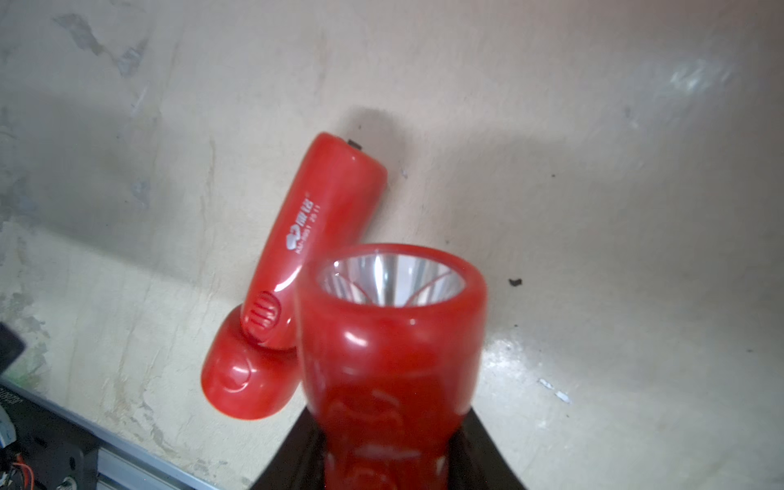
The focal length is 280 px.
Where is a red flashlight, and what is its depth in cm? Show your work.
Location: (251, 370)
Edges: (231, 415), (353, 143)
Size in the image = √((353 - 231)² + (415 - 143)²) = 298 px
Actual size ≈ 12.0 cm
Distance = focal length · actual size / size in the image = 280 · 12.0 / 298 = 11.3 cm
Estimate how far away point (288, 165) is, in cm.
14.8
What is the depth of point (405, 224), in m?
0.137
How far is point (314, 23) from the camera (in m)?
0.135
